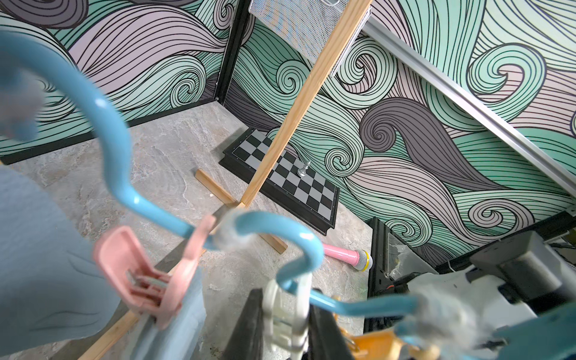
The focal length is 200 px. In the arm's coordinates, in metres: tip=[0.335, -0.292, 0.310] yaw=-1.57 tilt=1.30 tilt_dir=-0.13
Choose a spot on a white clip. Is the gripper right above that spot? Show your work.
White clip: at (285, 325)
Where the gripper would land: (284, 297)
Gap right in the picture ≈ 0.001 m
Gap up in the picture ≈ -0.010 m
Picture right, in the arm's axes = (cos(yaw), sin(yaw)) = (cos(-1.57), sin(-1.57)) = (0.001, -1.000)
Picture up, in the arm's axes = (-sin(yaw), cos(yaw)) = (1.000, 0.001)
Move = gap right × picture right + gap up × picture up = 0.001 × (0.001, -1.000) + (-0.010) × (1.000, 0.001) = (-0.010, -0.001) m
Goal = tip + move = (0.335, -0.292) + (-0.010, -0.001) = (0.325, -0.293) m
Length of the move = √((-0.010)² + (-0.001)²) = 0.010 m
Lined up (within 0.02 m)? 0.010 < 0.02, so yes
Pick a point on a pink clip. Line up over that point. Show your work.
Pink clip: at (165, 293)
Where the gripper would land: (284, 297)
Gap right in the picture ≈ -0.051 m
Gap up in the picture ≈ -0.002 m
Picture right, in the arm's axes = (cos(yaw), sin(yaw)) = (cos(-1.57), sin(-1.57)) = (0.001, -1.000)
Picture up, in the arm's axes = (-sin(yaw), cos(yaw)) = (1.000, 0.001)
Move = gap right × picture right + gap up × picture up = -0.051 × (0.001, -1.000) + (-0.002) × (1.000, 0.001) = (-0.002, 0.051) m
Goal = tip + move = (0.335, -0.292) + (-0.002, 0.051) = (0.333, -0.241) m
Length of the move = √((-0.002)² + 0.051²) = 0.051 m
Lined up before moving (within 0.02 m)? 0.051 ≥ 0.02, so no
